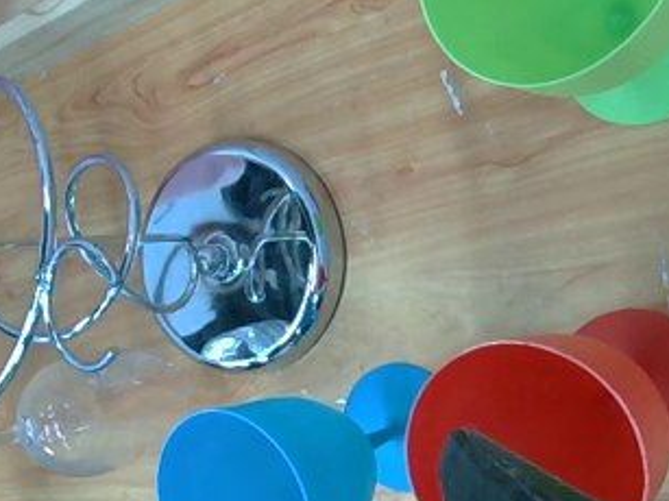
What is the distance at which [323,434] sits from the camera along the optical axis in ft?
1.181

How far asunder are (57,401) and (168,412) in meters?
0.117

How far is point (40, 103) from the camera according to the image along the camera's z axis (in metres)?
0.632

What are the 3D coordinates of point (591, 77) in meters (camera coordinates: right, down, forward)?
(0.080, -0.054, 0.287)

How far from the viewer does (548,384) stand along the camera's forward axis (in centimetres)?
31.4

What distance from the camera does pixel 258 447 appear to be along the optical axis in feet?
1.303

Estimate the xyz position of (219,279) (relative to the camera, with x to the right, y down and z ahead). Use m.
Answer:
(-0.072, 0.019, 0.526)

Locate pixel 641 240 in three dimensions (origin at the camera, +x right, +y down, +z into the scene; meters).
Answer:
(0.146, -0.003, 0.430)

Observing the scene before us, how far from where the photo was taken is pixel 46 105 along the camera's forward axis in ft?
2.067

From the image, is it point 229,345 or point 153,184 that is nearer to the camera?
point 229,345

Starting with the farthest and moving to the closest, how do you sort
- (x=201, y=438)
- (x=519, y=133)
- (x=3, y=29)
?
(x=3, y=29), (x=519, y=133), (x=201, y=438)

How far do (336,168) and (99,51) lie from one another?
21.2 centimetres

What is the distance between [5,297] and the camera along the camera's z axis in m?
0.661

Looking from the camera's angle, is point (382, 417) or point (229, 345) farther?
point (229, 345)

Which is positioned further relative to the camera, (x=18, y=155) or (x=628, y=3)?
(x=18, y=155)

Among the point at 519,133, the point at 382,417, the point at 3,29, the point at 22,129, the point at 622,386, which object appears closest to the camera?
the point at 622,386

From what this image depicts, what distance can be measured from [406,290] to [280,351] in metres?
0.085

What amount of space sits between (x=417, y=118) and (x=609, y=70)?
20.3cm

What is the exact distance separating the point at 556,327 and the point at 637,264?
4.9 centimetres

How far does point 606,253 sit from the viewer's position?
43.8 cm

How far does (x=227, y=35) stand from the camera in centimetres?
54.6

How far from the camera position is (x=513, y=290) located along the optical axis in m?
0.461

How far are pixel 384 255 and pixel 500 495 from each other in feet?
1.236
